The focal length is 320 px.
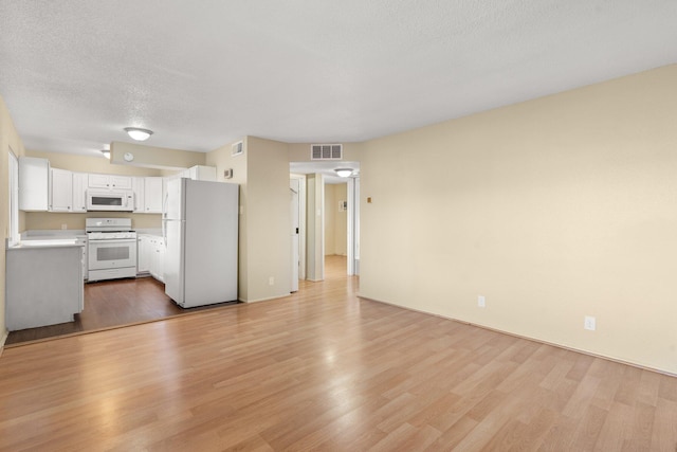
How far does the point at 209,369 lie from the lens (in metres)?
2.69

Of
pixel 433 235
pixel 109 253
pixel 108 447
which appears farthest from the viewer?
pixel 109 253

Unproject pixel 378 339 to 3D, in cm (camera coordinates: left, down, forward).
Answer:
(-41, 118, 338)

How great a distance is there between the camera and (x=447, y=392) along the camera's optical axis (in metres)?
2.35

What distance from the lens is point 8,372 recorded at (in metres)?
2.63

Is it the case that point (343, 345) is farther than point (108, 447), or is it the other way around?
point (343, 345)

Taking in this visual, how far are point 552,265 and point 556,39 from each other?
6.77 feet

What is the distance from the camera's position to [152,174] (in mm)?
7289

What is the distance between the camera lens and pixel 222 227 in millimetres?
4863

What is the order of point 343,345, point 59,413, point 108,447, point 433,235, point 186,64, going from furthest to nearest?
point 433,235 → point 343,345 → point 186,64 → point 59,413 → point 108,447

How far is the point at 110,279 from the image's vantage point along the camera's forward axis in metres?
6.44

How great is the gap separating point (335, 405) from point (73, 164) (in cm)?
710

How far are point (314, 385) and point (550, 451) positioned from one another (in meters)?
1.49

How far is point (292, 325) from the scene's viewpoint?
12.6ft

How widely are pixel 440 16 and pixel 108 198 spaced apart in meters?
6.98

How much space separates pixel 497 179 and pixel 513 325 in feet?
5.32

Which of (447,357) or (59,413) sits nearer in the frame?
(59,413)

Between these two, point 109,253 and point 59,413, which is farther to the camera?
point 109,253

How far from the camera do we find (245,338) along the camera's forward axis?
342 cm

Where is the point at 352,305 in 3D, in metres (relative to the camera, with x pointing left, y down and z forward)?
(-0.21, 1.16, 4.76)

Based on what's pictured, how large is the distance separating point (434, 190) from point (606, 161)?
5.82ft

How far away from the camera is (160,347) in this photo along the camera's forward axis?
315 centimetres

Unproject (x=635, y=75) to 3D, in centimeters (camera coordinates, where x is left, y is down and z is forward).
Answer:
(-256, -130, 280)
